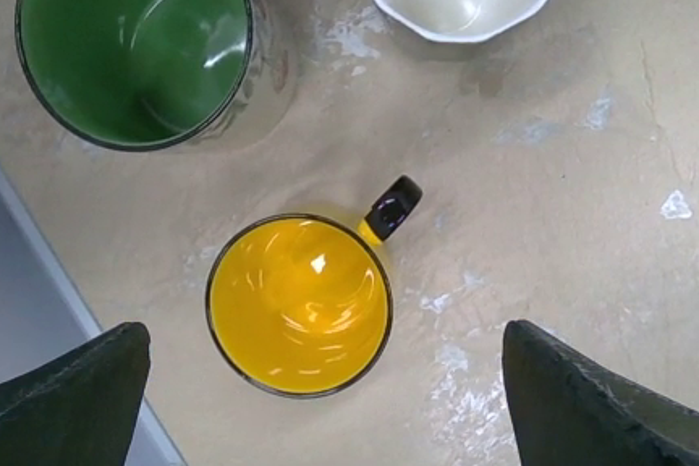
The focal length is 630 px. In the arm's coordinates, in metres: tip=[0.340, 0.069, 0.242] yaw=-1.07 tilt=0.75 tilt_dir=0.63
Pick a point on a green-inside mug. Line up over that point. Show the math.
Green-inside mug: at (151, 49)
Where the gripper would land: (373, 258)
Error right in the image ≈ -0.135 m
Error up in the image ≈ 0.109 m
Image right, in the arm's axes = (cos(yaw), sin(yaw)) = (cos(-1.07), sin(-1.07)) = (0.480, -0.877)
Image up, in the arm's axes = (-sin(yaw), cos(yaw)) = (0.877, 0.480)
Move = error right × image right + error up × image up = -0.135 × (0.480, -0.877) + 0.109 × (0.877, 0.480) = (0.031, 0.171) m
Target = tip + move = (0.340, 0.069) + (0.031, 0.171) = (0.371, 0.240) m
Length of the move = √(0.031² + 0.171²) = 0.174 m
Lined up to begin with (within 0.02 m)? 0.174 ≥ 0.02, so no
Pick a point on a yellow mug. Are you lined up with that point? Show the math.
Yellow mug: at (298, 287)
Where the gripper would land: (373, 258)
Error right in the image ≈ -0.051 m
Error up in the image ≈ -0.028 m
Image right, in the arm's axes = (cos(yaw), sin(yaw)) = (cos(-1.07), sin(-1.07)) = (0.480, -0.877)
Image up, in the arm's axes = (-sin(yaw), cos(yaw)) = (0.877, 0.480)
Move = error right × image right + error up × image up = -0.051 × (0.480, -0.877) + (-0.028) × (0.877, 0.480) = (-0.049, 0.031) m
Target = tip + move = (0.340, 0.069) + (-0.049, 0.031) = (0.291, 0.100) m
Length of the move = √((-0.049)² + 0.031²) = 0.058 m
Lined up (within 0.02 m)? 0.058 ≥ 0.02, so no
